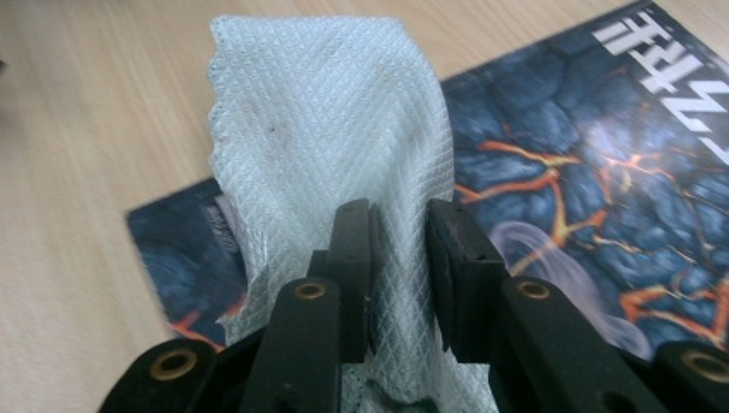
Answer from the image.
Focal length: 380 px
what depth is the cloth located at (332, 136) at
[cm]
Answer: 10.4 centimetres
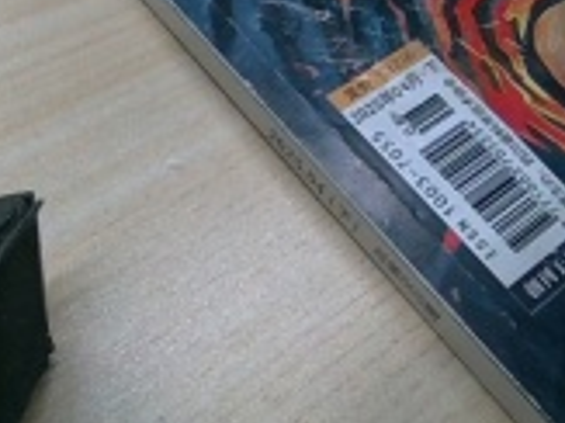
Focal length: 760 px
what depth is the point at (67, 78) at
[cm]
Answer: 12.4 centimetres
